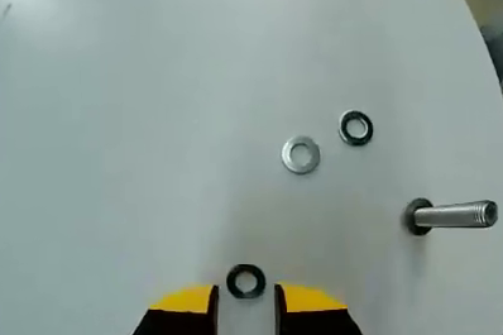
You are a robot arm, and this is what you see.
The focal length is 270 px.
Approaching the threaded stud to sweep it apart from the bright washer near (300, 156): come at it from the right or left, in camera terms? left
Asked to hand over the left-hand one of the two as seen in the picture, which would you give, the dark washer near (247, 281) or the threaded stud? the dark washer
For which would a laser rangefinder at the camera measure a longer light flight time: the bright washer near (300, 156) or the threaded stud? the bright washer
